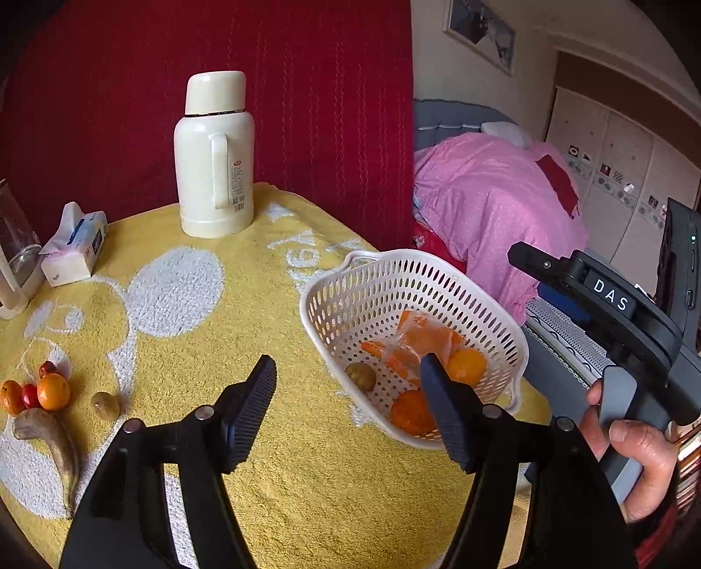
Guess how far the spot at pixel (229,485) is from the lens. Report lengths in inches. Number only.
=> 5.5
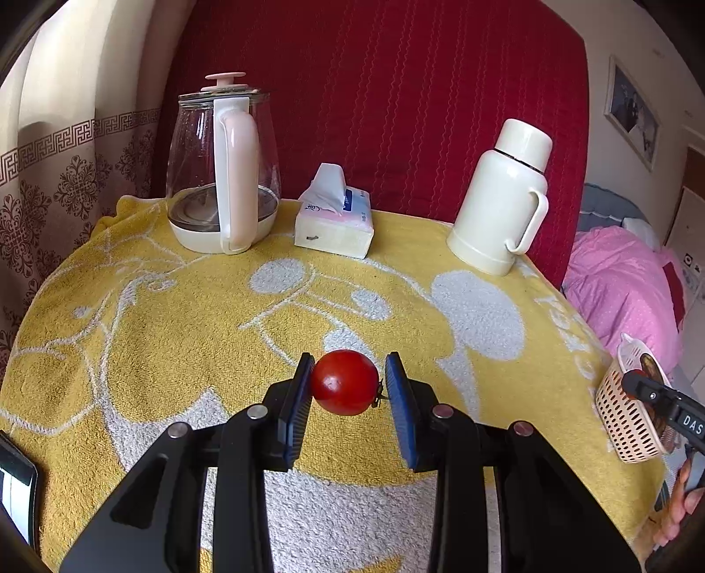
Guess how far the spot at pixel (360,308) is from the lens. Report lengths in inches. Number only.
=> 10.0
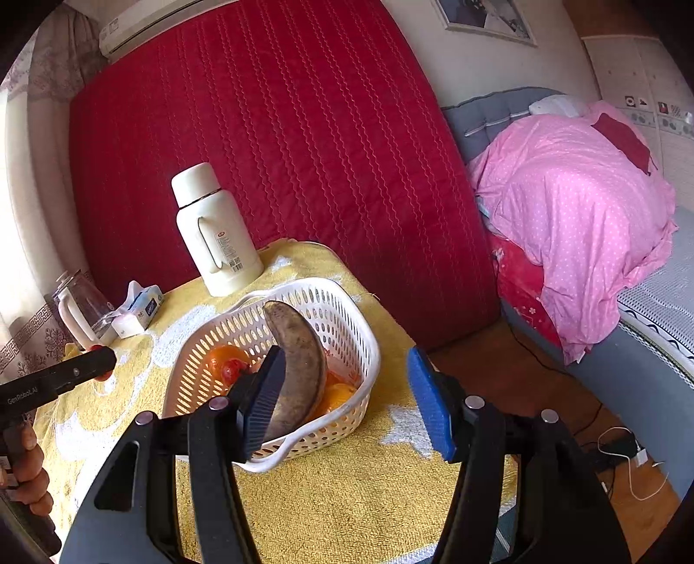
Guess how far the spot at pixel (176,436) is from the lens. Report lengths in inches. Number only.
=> 2.5
